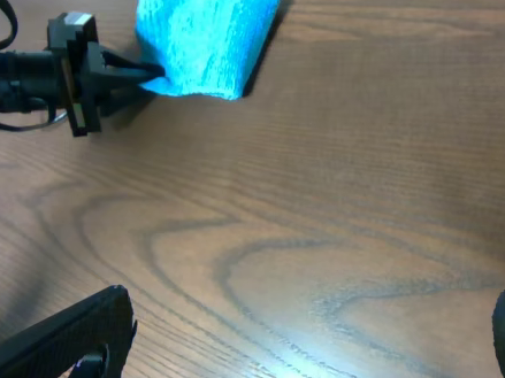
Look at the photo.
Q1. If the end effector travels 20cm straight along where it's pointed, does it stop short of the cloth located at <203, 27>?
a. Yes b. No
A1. a. Yes

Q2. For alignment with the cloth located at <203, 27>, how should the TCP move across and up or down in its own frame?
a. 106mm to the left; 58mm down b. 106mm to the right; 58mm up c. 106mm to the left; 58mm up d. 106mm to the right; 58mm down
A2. c. 106mm to the left; 58mm up

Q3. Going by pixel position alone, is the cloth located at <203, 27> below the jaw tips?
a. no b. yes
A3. a. no

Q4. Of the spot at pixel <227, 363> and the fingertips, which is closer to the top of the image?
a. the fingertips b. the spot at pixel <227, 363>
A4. a. the fingertips

